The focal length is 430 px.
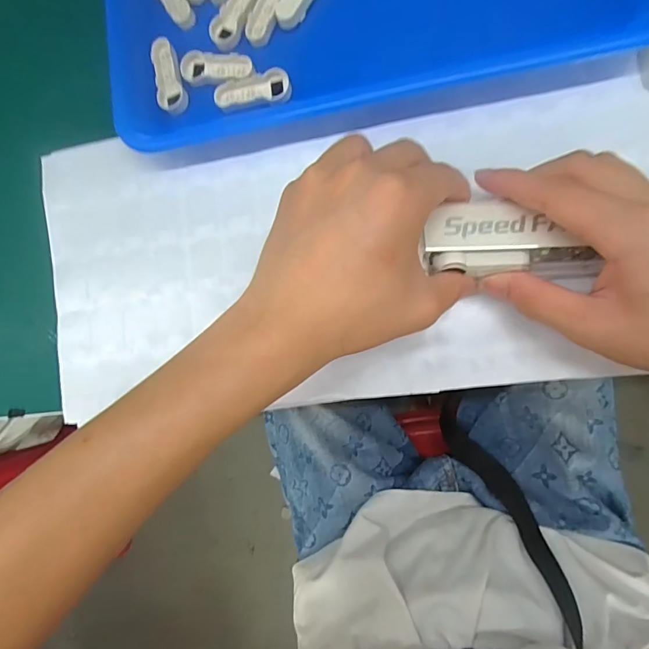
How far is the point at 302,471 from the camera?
17.47 inches

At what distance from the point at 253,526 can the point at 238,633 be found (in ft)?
0.828

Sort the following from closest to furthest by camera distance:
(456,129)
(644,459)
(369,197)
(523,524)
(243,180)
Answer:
(369,197), (456,129), (243,180), (523,524), (644,459)

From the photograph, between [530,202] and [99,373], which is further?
[99,373]

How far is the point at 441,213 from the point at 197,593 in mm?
1122

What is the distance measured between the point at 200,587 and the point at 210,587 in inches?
0.91

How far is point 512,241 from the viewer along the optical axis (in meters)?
0.224

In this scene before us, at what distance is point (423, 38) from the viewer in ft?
0.913

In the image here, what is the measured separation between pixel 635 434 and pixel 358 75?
946 mm

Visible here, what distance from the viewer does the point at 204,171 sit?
11.72 inches

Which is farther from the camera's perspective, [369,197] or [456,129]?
[456,129]

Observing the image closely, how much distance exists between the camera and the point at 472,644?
13.42 inches

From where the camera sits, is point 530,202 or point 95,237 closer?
point 530,202

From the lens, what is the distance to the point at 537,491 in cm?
40.5

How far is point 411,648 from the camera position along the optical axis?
1.159ft

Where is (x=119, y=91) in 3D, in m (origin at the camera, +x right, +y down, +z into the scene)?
(-0.137, -0.156, 0.287)

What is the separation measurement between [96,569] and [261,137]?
0.855 ft

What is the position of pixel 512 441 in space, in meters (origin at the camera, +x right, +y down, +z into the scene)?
(0.186, 0.116, 0.426)

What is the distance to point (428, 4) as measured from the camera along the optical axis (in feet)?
0.901

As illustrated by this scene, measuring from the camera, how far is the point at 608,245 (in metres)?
0.192

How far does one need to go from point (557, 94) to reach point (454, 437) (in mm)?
335

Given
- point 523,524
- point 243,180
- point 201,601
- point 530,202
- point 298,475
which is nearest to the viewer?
point 530,202

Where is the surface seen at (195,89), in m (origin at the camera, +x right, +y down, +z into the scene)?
(-0.089, -0.161, 0.295)
